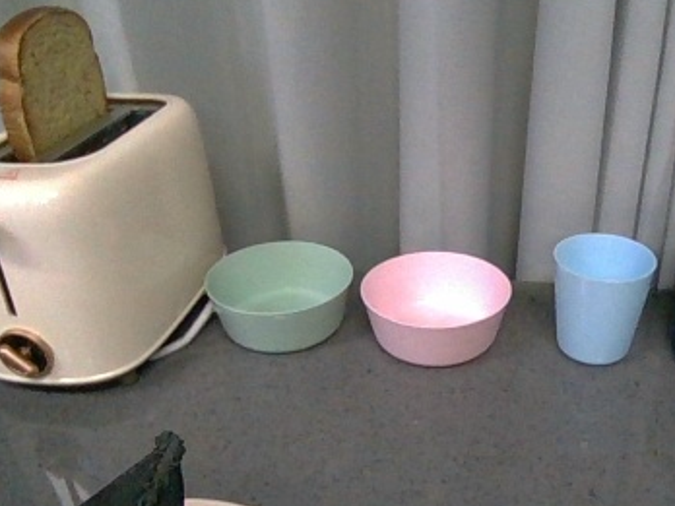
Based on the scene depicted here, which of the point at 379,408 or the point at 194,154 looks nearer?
the point at 379,408

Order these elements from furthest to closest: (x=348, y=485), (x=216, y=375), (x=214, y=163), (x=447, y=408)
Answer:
(x=214, y=163)
(x=216, y=375)
(x=447, y=408)
(x=348, y=485)

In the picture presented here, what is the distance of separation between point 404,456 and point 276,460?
8.2cm

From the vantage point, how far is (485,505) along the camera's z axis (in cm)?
44.7

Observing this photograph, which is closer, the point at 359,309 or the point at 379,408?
the point at 379,408

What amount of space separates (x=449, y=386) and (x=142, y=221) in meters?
0.25

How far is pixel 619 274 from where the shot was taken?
22.72 inches

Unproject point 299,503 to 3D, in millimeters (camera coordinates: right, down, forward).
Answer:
(-22, 150, 460)

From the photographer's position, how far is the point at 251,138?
0.70 m

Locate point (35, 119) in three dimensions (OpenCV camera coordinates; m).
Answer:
(-0.202, -0.090, 0.556)

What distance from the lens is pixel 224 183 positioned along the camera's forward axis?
725 mm

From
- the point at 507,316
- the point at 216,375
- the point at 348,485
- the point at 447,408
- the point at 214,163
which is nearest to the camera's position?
the point at 348,485

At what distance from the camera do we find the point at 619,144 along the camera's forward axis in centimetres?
58.0

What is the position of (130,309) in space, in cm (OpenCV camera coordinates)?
(-14.1, 4.0, 55.4)

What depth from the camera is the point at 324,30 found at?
0.61m

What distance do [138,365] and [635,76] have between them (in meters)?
0.42

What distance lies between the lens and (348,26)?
2.021 ft

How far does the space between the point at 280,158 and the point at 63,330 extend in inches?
9.02

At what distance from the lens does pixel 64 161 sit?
20.98 inches

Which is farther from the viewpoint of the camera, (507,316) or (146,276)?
(507,316)

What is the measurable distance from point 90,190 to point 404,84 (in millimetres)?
247

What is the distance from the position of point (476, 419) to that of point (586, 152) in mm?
229

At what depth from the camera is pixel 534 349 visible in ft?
1.91
